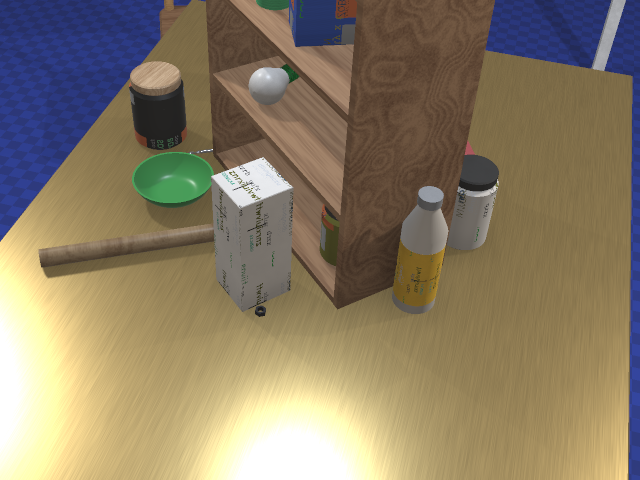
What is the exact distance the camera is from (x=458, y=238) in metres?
1.21

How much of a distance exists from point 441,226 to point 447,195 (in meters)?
0.07

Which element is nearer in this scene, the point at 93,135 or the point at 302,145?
the point at 302,145

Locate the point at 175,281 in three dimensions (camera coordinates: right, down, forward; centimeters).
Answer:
(-19.1, 5.5, 116.0)

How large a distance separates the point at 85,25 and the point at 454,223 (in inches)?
102.41

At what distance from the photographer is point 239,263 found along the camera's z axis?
1.07m

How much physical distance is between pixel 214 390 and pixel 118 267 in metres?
0.25

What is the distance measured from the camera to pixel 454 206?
1131mm

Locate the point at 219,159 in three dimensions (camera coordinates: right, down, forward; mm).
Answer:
(-154, -123, 1342)

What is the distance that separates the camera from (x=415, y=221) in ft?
3.44

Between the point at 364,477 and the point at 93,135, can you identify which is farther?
the point at 93,135

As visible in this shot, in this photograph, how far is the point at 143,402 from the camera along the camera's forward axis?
1.02 metres

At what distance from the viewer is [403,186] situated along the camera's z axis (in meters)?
1.05

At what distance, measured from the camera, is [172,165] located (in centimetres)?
131.0

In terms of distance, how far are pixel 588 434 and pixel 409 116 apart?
0.42 m

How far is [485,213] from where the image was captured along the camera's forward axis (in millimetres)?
1181

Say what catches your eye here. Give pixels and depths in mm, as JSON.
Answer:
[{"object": "bulb", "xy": [271, 84], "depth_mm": 1161}, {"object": "jar", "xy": [473, 203], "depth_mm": 1161}]

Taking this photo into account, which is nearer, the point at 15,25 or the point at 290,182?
the point at 290,182
